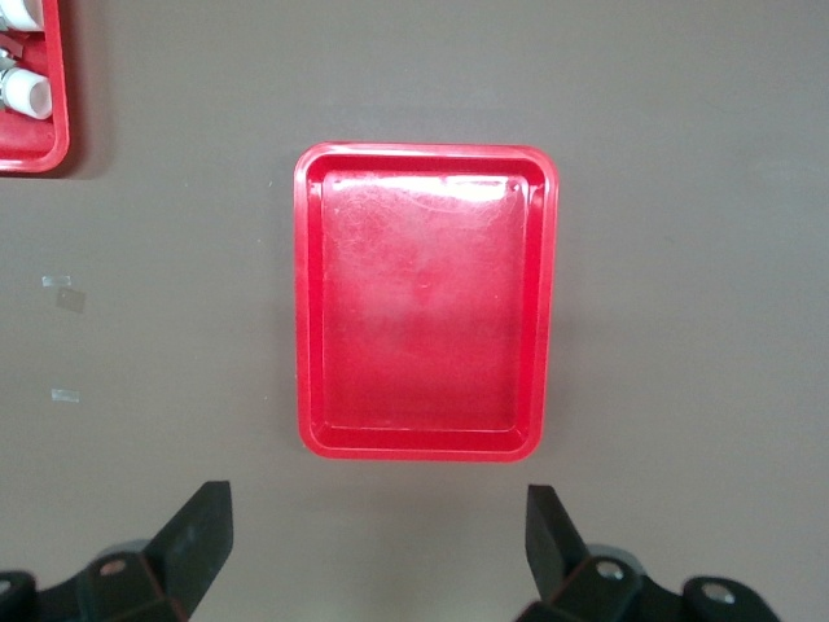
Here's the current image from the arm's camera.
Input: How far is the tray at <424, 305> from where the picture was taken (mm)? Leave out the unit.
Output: 547
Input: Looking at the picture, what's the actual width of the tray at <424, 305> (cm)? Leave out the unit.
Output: 26.4
